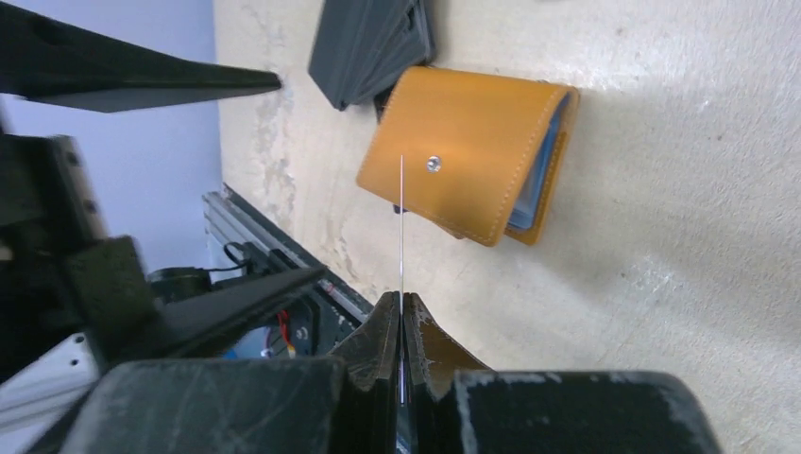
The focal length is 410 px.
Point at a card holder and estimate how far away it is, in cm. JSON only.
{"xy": [474, 127], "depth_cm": 19.1}
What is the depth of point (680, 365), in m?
0.16
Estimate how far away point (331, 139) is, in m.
0.35
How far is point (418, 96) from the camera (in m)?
0.22
